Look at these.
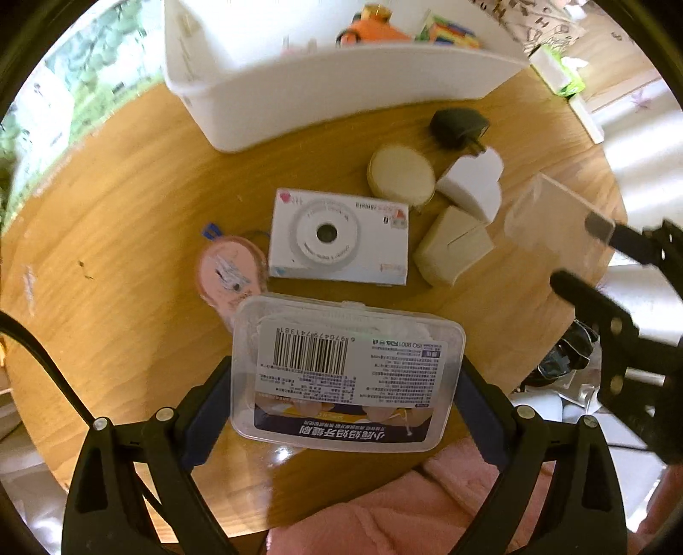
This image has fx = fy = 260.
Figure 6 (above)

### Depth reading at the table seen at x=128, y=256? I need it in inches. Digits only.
5.7

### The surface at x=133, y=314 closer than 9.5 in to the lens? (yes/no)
Yes.

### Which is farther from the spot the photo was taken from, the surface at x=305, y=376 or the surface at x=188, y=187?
surface at x=188, y=187

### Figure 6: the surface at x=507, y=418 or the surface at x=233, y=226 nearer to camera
surface at x=507, y=418

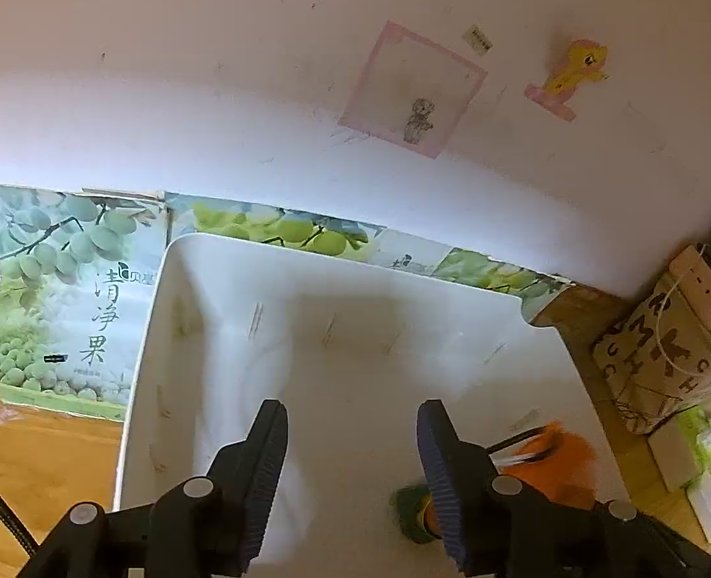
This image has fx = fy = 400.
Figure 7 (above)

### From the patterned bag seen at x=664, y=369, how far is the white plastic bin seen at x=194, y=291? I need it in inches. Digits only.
19.7

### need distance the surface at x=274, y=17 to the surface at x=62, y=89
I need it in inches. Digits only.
5.1

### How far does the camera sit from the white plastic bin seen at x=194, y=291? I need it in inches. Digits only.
10.1

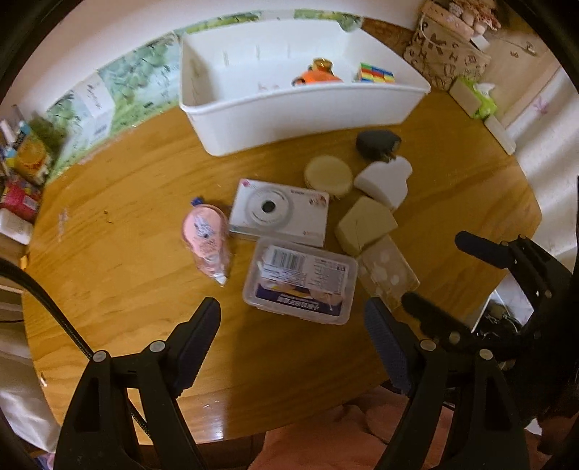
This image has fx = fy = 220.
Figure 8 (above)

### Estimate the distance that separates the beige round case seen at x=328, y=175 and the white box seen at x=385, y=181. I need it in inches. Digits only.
2.5

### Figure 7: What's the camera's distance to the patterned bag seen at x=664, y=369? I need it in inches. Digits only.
14.2

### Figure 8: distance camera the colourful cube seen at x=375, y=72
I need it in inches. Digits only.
9.5

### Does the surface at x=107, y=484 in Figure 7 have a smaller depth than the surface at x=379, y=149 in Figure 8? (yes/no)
Yes.

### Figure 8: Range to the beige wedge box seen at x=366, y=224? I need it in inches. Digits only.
8.0

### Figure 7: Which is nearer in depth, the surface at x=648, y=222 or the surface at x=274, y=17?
surface at x=274, y=17

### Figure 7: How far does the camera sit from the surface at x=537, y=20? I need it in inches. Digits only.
7.2

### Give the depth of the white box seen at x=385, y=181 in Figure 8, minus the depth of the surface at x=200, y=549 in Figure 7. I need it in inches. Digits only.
6.3

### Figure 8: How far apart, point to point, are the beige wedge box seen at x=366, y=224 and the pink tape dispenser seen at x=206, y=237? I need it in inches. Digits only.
5.9

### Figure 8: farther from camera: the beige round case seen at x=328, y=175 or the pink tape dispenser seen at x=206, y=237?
beige round case

